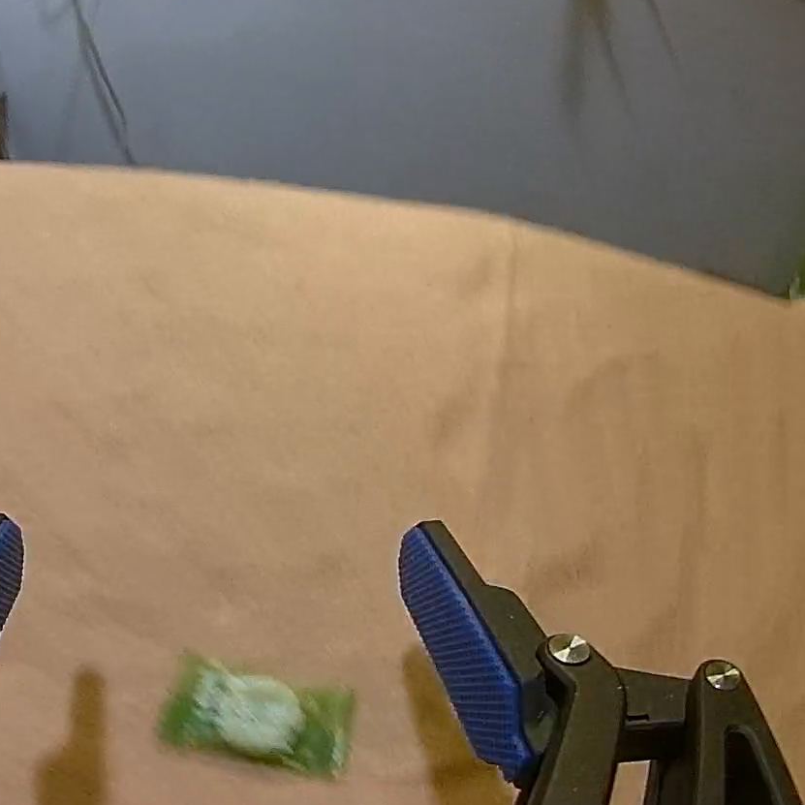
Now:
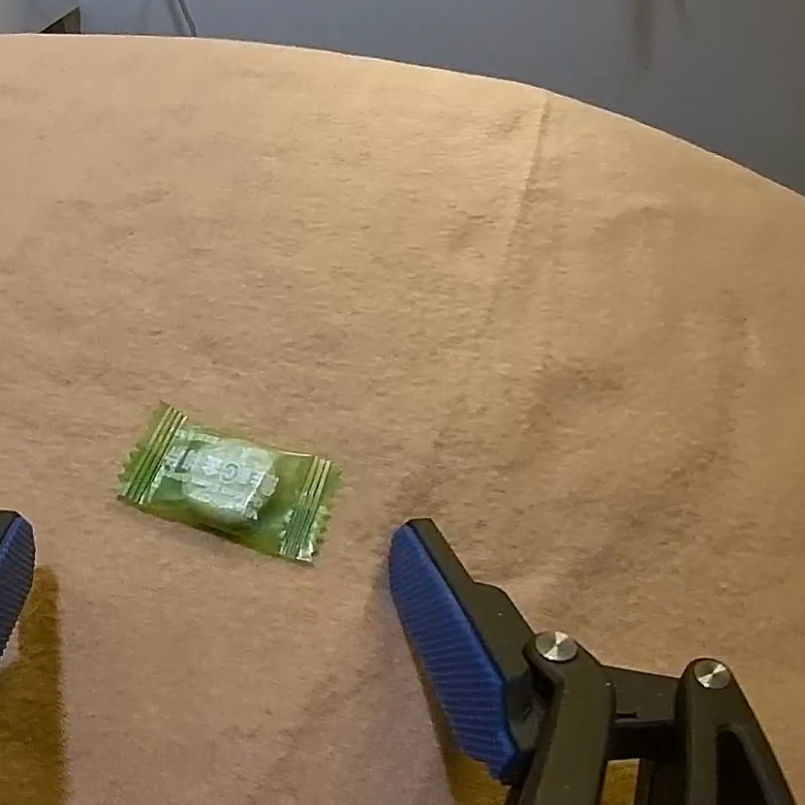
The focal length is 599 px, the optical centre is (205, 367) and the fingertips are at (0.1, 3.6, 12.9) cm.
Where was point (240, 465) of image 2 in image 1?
[267, 701]
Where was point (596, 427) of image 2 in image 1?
[578, 617]
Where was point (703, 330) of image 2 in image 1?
[673, 488]
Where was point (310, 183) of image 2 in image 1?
[295, 369]
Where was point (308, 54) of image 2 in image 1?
[275, 196]
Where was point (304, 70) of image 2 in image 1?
[274, 219]
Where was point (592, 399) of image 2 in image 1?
[573, 590]
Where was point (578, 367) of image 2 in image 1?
[561, 561]
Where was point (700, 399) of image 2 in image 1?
[672, 564]
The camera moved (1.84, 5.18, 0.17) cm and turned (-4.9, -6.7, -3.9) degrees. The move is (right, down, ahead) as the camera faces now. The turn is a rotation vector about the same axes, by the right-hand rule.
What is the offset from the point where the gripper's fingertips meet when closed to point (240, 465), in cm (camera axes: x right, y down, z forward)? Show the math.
Same point in image 1: (267, 701)
Lens distortion: too large to triangulate
Depth by eye ≈ 13.6 cm
Right of the camera = (x - centre x) × depth / focal length = (240 - 205) × 13.6 / 599 = 0.8 cm
Down from the camera = (y - centre y) × depth / focal length = (465 - 367) × 13.6 / 599 = 2.2 cm
From the fingertips = (right, down, depth) - fingertips = (0.8, 2.2, 13.6) - (0.1, 3.6, 12.9) = (0.7, -1.4, 0.7) cm
If I closed now, would that point be between the fingertips? maybe
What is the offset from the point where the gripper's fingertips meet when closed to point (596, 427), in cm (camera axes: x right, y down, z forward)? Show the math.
Same point in image 1: (578, 617)
Lens distortion: too large to triangulate
Depth by eye ≈ 12.8 cm
Right of the camera ≈ 9.9 cm
Down from the camera ≈ 1.5 cm
From the fingertips = (right, down, depth) - fingertips = (9.9, 1.5, 12.8) - (0.1, 3.6, 12.9) = (9.8, -2.1, -0.1) cm
If I closed now, would that point be between the fingertips? no
